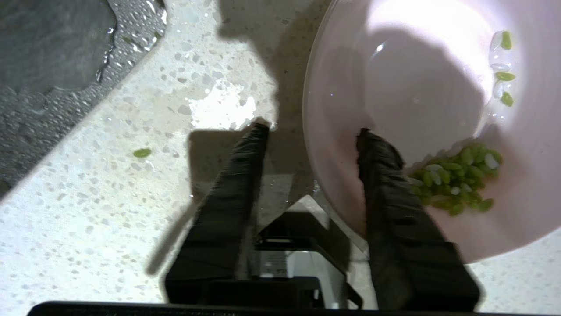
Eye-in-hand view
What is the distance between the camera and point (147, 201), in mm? 148 mm
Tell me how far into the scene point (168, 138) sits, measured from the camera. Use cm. 14.0 cm
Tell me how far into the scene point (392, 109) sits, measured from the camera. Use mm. 146 mm
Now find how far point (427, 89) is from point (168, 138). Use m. 0.131 m
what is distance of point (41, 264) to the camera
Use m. 0.153 m
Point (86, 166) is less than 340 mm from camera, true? yes
